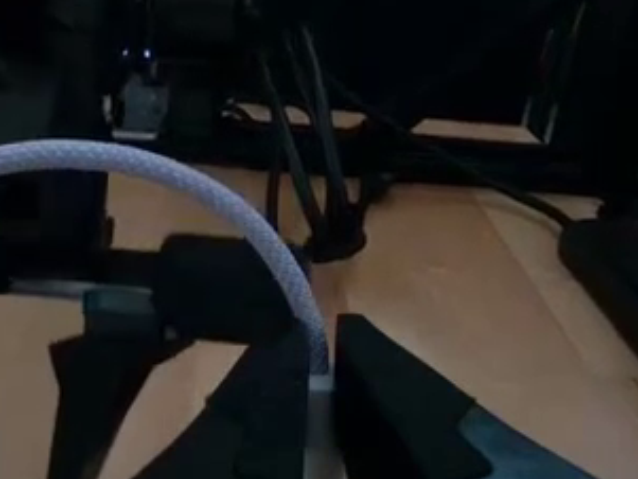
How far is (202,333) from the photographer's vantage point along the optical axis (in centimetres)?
19.7

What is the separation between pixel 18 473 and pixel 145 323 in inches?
5.03

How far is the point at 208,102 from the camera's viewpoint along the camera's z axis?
564 millimetres

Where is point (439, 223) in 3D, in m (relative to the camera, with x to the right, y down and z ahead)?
(0.093, -0.013, 0.551)

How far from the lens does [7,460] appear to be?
282 millimetres

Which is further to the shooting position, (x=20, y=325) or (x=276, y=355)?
(x=20, y=325)

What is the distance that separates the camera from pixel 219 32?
1.625 ft

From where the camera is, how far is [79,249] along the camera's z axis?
0.18 meters

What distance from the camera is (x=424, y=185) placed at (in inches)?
24.58

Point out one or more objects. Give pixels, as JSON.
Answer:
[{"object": "cable arcs", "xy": [34, 164]}]

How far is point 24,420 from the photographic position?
0.993 ft

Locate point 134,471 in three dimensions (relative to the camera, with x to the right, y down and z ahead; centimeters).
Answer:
(-7.9, 9.9, 28.8)

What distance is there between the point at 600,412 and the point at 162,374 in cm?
22.6

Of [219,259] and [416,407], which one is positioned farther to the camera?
[219,259]

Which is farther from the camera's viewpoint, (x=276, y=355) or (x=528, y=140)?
(x=528, y=140)

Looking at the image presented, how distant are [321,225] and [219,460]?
40.3 centimetres

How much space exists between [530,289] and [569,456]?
0.16m

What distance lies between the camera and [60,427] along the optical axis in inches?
7.83
